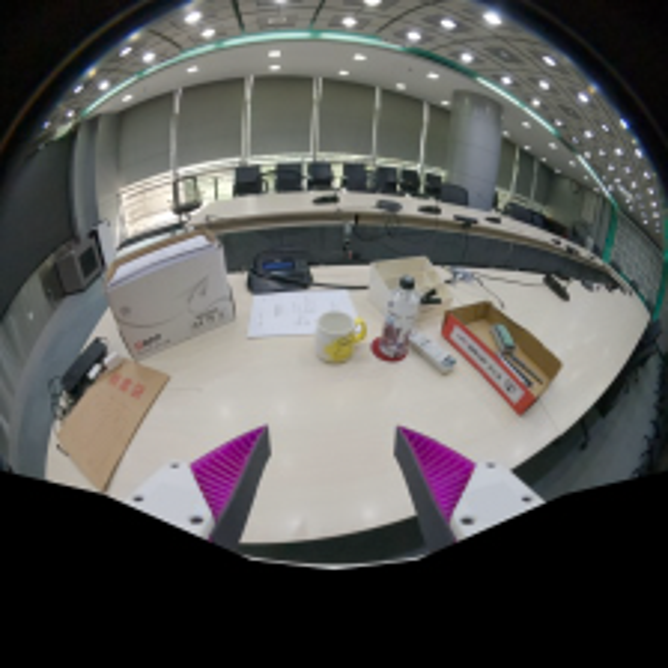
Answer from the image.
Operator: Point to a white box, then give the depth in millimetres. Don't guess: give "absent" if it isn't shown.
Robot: (174, 293), 512mm
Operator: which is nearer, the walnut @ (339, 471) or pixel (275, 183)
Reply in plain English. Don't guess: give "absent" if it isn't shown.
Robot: absent
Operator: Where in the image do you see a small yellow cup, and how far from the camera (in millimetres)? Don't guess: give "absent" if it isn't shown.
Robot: (344, 341), 540mm
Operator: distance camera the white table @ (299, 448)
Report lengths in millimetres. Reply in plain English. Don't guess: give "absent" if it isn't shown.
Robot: 415mm from the camera.
